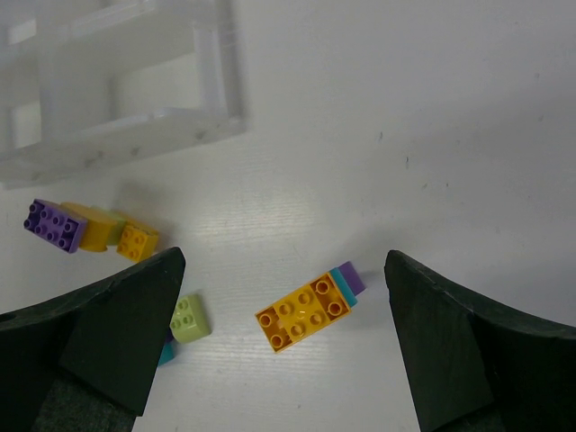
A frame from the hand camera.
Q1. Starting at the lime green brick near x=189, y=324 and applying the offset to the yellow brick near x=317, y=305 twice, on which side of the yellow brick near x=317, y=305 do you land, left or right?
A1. Right.

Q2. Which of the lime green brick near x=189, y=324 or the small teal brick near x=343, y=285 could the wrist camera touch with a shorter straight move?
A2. The small teal brick.

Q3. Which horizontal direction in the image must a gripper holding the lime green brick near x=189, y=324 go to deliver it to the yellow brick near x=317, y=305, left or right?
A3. Right.

